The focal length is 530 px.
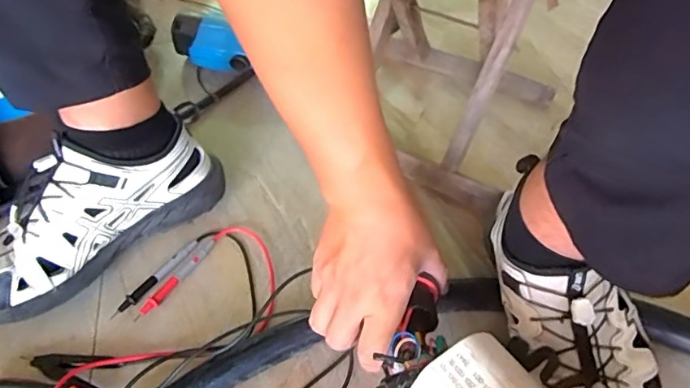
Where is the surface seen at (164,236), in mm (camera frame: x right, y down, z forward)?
(-193, 46, 556)

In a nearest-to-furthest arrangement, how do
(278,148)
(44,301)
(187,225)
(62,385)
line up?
1. (62,385)
2. (44,301)
3. (187,225)
4. (278,148)

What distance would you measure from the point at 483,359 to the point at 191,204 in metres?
0.33

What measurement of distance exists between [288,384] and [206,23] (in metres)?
0.50

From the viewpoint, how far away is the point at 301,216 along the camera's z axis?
579mm

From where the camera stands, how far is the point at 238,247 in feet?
1.81

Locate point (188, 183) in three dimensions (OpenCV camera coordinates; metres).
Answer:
(-0.161, -0.011, 0.533)

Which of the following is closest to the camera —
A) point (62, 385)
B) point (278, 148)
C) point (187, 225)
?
point (62, 385)

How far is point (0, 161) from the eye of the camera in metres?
0.55

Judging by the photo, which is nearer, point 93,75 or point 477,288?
point 93,75

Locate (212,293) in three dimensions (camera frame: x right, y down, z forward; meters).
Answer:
(-0.132, 0.099, 0.519)

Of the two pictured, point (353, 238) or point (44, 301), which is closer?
point (353, 238)

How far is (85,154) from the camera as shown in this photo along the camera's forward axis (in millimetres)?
466

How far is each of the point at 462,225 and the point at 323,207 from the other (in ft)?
0.50

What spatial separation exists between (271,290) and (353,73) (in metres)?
0.28

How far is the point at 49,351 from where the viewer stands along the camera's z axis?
0.47 m

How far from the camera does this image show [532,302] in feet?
1.32

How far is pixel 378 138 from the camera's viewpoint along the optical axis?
0.34 metres

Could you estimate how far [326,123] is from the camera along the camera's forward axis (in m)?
0.33

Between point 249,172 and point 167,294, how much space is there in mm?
181

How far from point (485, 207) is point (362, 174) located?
26.8 cm

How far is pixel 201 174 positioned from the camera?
544mm

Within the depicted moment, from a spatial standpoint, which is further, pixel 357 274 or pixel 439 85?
pixel 439 85
